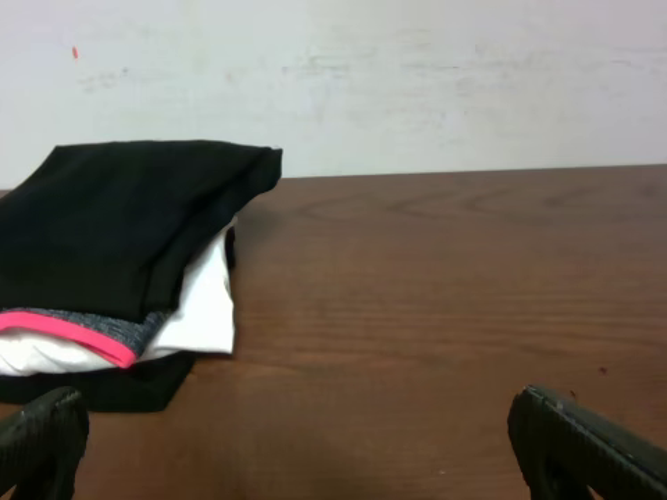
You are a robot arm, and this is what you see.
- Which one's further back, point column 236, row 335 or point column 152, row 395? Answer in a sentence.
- Of the two, point column 236, row 335 and point column 152, row 395, the farther is point column 236, row 335.
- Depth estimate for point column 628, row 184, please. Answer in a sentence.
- The distance from the camera to point column 628, row 184 comes out to 625 mm.
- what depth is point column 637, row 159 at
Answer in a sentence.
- The distance from the camera to point column 637, row 159 comes out to 679 mm.
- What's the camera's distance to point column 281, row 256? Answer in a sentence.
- Point column 281, row 256 lies at roughly 450 mm from the camera.
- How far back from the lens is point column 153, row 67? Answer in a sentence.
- Point column 153, row 67 sits 523 mm from the camera.
